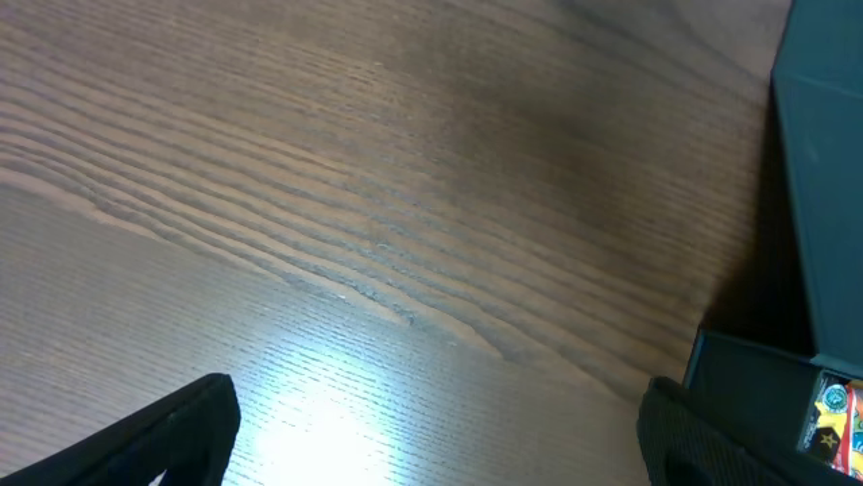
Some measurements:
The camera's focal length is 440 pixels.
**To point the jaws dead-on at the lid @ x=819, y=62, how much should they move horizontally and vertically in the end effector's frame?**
Shift 23.8 cm to the right and 5.5 cm up.

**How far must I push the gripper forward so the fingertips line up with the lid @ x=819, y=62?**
The lid @ x=819, y=62: 22.1 cm.

